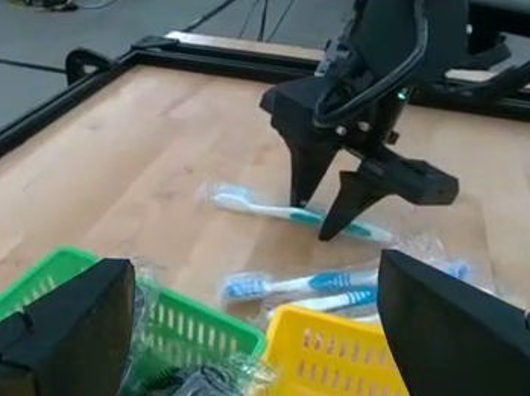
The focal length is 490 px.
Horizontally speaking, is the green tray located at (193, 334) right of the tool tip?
No.
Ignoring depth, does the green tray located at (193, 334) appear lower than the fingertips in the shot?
Yes.
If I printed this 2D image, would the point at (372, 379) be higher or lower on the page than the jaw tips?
Lower.
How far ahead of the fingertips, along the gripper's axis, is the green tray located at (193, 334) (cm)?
14.1 cm.
